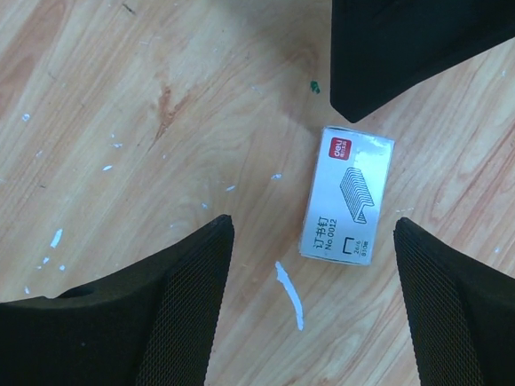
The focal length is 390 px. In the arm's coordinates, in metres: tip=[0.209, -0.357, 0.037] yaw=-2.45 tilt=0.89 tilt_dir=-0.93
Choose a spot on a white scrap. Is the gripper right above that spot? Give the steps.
White scrap: pixel (283, 277)
Going straight down, the gripper lands at: (311, 221)
Error right in the image ≈ -0.012 m
Error up in the image ≈ -0.027 m
Image right, in the arm's axes = (cos(yaw), sin(yaw)) = (cos(-2.45), sin(-2.45)) = (-0.770, -0.638)
Image up, in the arm's axes = (-sin(yaw), cos(yaw)) = (0.638, -0.770)
Move = error right · image right + error up · image up = -0.012 · (-0.770, -0.638) + (-0.027) · (0.638, -0.770) = (-0.008, 0.028) m
Goal = tip + move = (0.209, -0.357) + (-0.008, 0.028) = (0.201, -0.329) m
Length of the move = √((-0.008)² + 0.028²) = 0.029 m
Lined up (within 0.02 m)? 0.029 ≥ 0.02, so no
